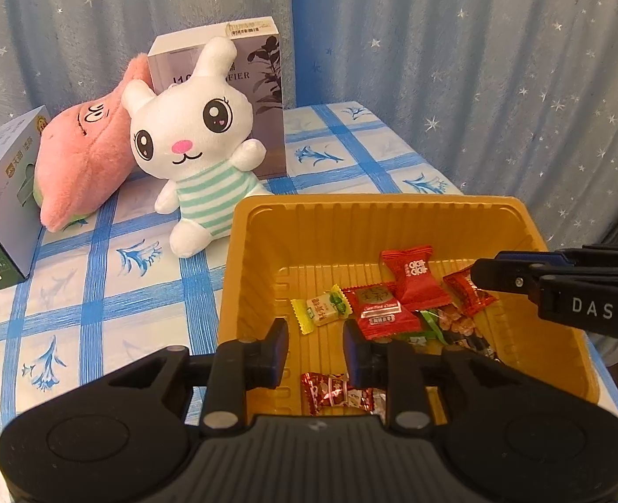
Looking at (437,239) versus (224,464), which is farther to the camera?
(437,239)

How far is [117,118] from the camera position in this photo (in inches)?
11.75

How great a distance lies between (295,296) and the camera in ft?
0.945

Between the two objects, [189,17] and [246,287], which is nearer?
[246,287]

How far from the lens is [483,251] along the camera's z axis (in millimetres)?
306

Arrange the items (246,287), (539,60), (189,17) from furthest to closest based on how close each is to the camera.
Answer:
(539,60) > (189,17) > (246,287)

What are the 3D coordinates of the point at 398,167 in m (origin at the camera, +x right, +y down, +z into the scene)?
(0.118, -0.111, 0.417)

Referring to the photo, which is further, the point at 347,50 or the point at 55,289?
the point at 347,50

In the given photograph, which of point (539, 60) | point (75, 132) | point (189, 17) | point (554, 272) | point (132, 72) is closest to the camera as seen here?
point (554, 272)

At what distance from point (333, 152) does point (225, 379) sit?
16.08 inches

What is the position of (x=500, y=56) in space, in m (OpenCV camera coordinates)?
(0.346, -0.354, 0.442)

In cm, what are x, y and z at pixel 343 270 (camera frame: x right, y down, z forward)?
(3.2, 1.8, 30.6)

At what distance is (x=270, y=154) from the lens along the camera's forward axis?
1.235 ft

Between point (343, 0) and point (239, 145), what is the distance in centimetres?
37.2

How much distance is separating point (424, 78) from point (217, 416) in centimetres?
62.4

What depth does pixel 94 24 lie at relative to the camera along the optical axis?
0.374 m

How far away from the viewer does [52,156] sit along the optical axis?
287mm

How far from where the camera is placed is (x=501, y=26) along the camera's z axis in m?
0.399

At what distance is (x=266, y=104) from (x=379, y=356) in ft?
1.005

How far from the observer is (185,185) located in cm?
28.4

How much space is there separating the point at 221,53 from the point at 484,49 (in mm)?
480

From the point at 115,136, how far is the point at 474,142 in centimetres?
63.2

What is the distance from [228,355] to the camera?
0.291 feet
